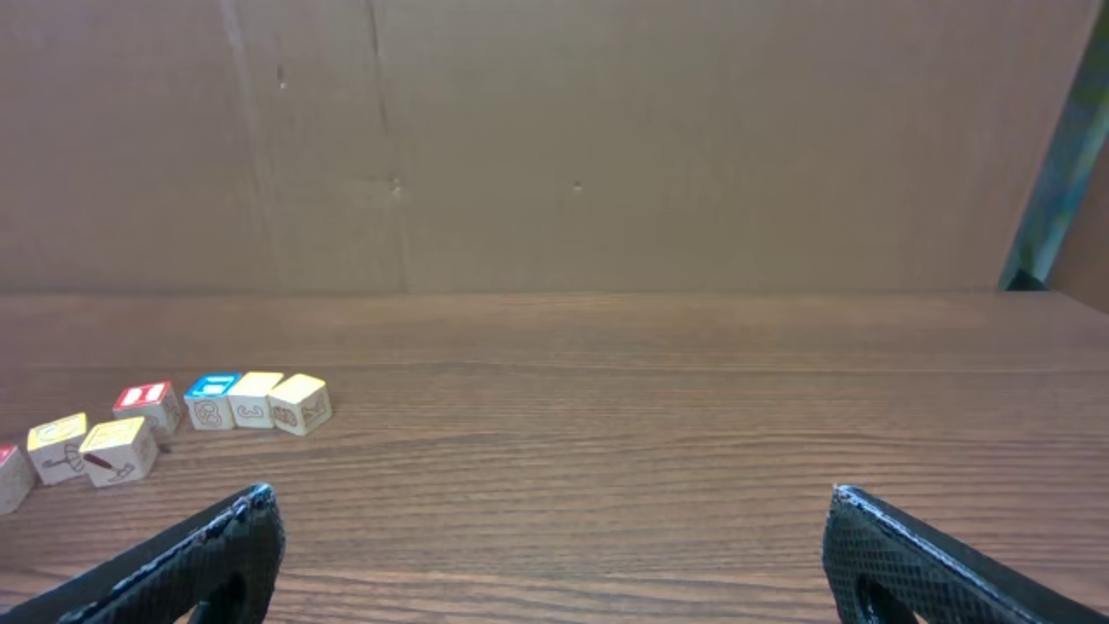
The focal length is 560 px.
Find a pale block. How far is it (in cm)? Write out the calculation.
Position in the image: (122, 448)
Opposite edges: (113, 421), (125, 480)
Apparent span = sqrt((125 - 113)^2 + (480 - 421)^2) = 60 px
Actual span: about 4.0 cm
Distance from the camera = focal length * actual span / apparent span = 560 * 4.0 / 60 = 37.3 cm
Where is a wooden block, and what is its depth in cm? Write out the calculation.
Position in the image: (56, 439)
Opposite edges: (52, 421), (71, 477)
Apparent span = sqrt((71 - 52)^2 + (477 - 421)^2) = 59 px
Actual span: about 3.9 cm
Distance from the camera = focal length * actual span / apparent span = 560 * 3.9 / 59 = 37.0 cm
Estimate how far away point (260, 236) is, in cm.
61.5
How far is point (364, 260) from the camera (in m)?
0.622
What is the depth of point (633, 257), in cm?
61.2
